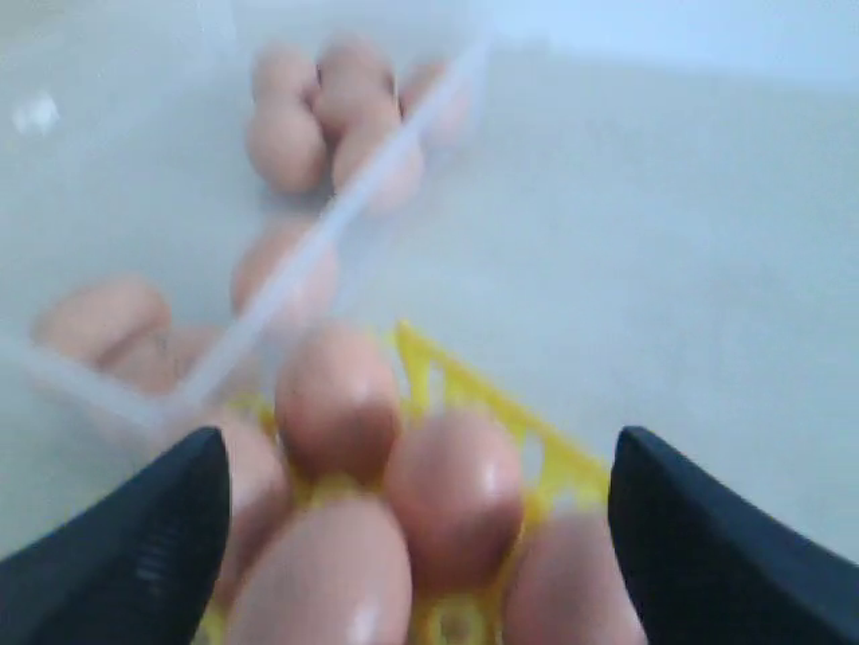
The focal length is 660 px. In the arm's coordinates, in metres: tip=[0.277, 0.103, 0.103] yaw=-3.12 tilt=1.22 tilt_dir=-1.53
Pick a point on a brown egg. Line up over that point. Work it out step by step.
Brown egg: pixel (454, 483)
Going straight down, the gripper lands at: (432, 636)
Error right in the image ≈ 0.007 m
Error up in the image ≈ 0.030 m
Image right, in the arm's axes = (cos(yaw), sin(yaw)) = (cos(-3.12), sin(-3.12)) = (-1.000, -0.022)
Image up, in the arm's axes = (-sin(yaw), cos(yaw)) = (0.022, -1.000)
Move = error right × image right + error up × image up = 0.007 × (-1.000, -0.022) + 0.030 × (0.022, -1.000) = (-0.006, -0.030) m
New position = tip + move = (0.277, 0.103) + (-0.006, -0.030) = (0.271, 0.073) m
Length of the move = √((-0.006)² + (-0.030)²) = 0.031 m
Already lined up (within 0.02 m)? 0.031 ≥ 0.02, so no
